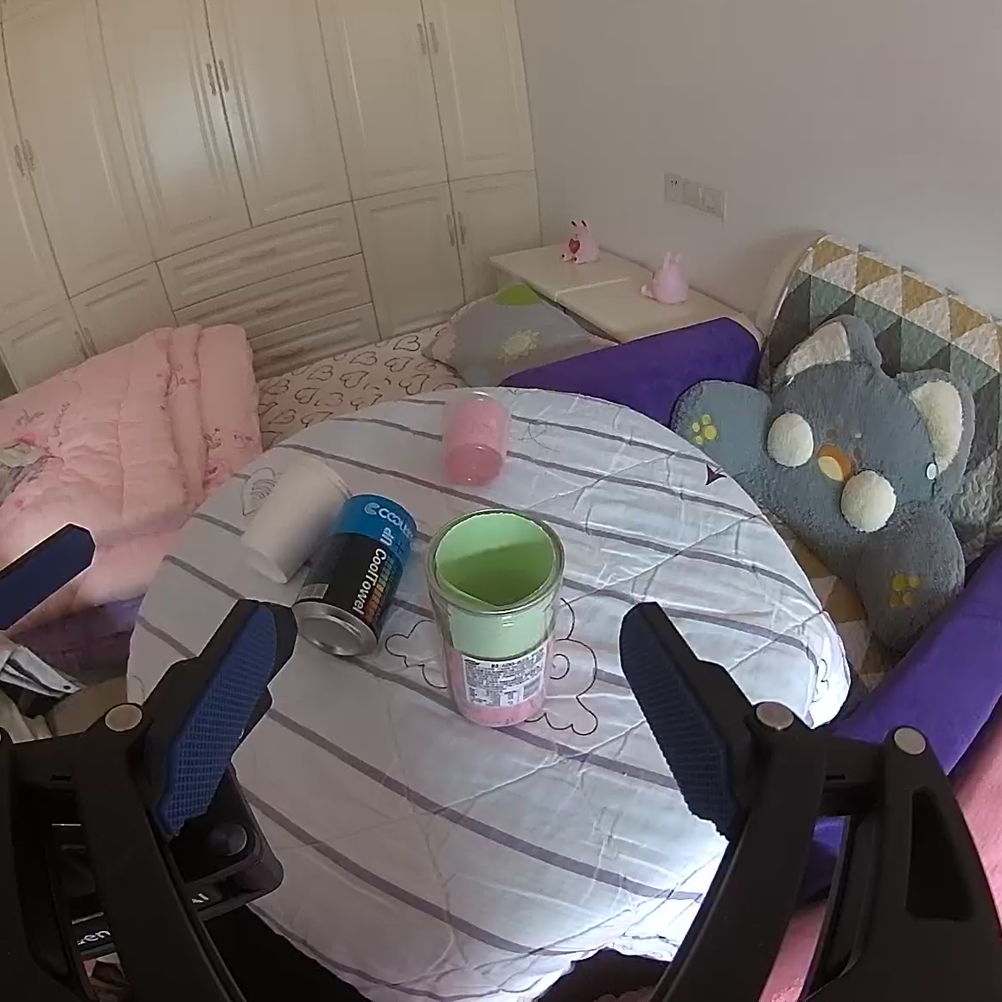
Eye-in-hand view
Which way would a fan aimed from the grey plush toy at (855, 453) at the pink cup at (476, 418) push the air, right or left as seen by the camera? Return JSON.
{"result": "left"}
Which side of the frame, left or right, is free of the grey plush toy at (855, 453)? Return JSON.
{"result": "left"}
